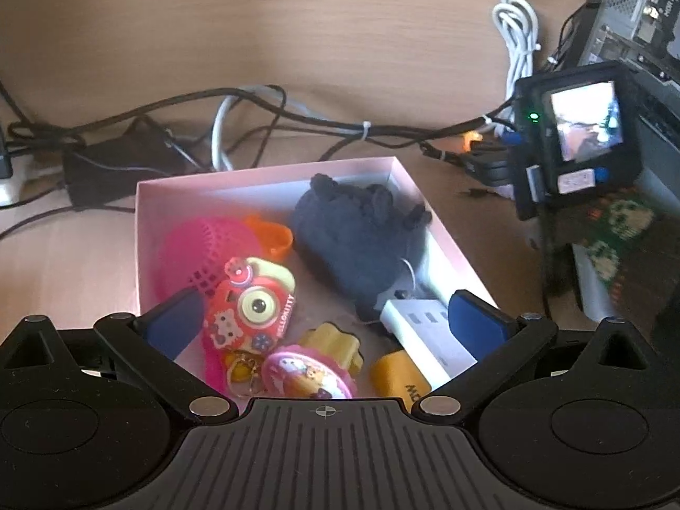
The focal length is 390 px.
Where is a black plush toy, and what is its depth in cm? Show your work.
Position in the image: (353, 238)
Endpoints: (302, 195), (403, 269)
Apparent size = √((403 − 302)² + (269 − 195)²) = 125 px
Actual size ≈ 8.4 cm
Depth = focal length × actual size ÷ apparent size = 390 × 8.4 ÷ 125 = 26.2 cm
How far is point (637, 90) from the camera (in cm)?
38.5
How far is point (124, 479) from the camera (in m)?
0.040
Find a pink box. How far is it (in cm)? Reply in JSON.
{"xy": [269, 193], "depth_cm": 27.9}
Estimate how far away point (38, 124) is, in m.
0.309
